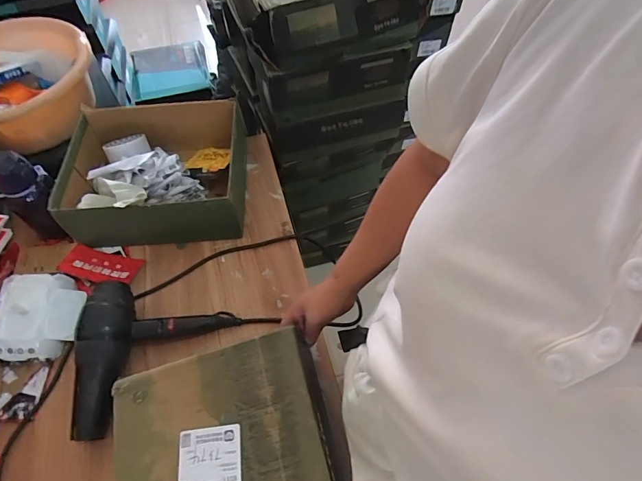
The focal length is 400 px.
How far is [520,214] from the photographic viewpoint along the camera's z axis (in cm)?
21.7

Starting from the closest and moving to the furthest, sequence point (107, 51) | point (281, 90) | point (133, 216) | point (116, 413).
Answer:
1. point (116, 413)
2. point (133, 216)
3. point (281, 90)
4. point (107, 51)

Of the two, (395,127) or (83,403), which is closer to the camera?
(83,403)

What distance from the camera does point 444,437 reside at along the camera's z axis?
0.798ft

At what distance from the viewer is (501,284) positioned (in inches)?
8.52

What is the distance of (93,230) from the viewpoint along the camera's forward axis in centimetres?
70.7

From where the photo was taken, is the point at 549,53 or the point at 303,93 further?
the point at 303,93

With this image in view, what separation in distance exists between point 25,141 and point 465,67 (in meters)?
1.092

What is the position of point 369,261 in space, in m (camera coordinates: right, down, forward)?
(0.063, 0.028, 0.532)

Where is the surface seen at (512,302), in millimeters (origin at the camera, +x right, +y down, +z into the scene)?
(98, 32, 210)

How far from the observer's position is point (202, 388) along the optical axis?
49.9 cm

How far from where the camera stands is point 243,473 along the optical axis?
0.449 meters

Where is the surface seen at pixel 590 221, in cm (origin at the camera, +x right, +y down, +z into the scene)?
(12.2, -0.8, 18.6)

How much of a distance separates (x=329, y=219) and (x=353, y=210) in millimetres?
86

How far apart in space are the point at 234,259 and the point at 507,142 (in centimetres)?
59.6

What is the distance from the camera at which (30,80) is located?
1018mm

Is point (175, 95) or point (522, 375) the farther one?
point (175, 95)

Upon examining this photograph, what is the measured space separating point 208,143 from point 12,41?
0.686 metres

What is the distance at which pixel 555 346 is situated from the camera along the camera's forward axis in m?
0.189

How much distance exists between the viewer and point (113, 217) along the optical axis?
2.224ft

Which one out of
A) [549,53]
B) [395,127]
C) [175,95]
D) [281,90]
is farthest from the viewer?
[175,95]

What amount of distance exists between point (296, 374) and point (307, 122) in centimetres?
63.5

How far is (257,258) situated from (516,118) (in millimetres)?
581
